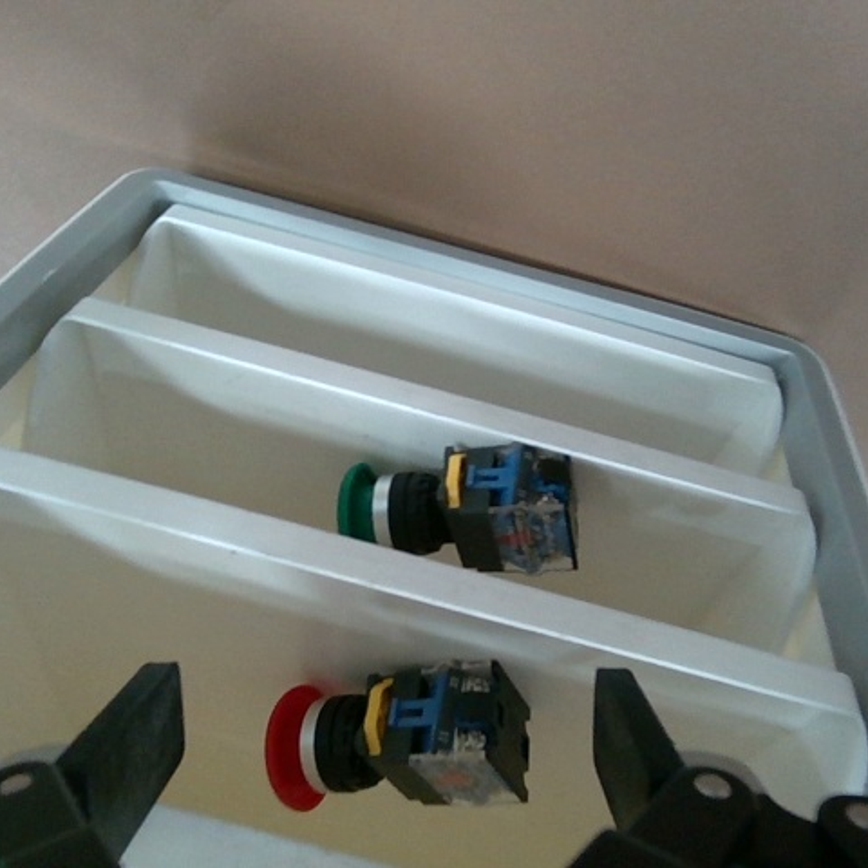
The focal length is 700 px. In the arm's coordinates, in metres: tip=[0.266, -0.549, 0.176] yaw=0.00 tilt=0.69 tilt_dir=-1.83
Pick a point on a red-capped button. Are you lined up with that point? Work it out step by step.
Red-capped button: at (400, 735)
Spot straight below the gripper: (413, 608)
Error right in the picture: about -0.002 m
Error up in the picture: about -0.043 m
Picture right, in the arm's axes = (cos(yaw), sin(yaw)) = (cos(0.00), sin(0.00)) = (1.000, 0.000)
Picture up, in the arm's axes = (-sin(yaw), cos(yaw)) = (0.000, 1.000)
Move = error right * picture right + error up * picture up = -0.002 * (1.000, 0.000) + (-0.043) * (0.000, 1.000) = (-0.002, -0.043) m
Goal = tip + move = (0.266, -0.549) + (-0.002, -0.043) = (0.264, -0.592) m
Length of the move = sqrt((-0.002)^2 + (-0.043)^2) = 0.043 m
Lined up (within 0.02 m)? 0.043 >= 0.02, so no
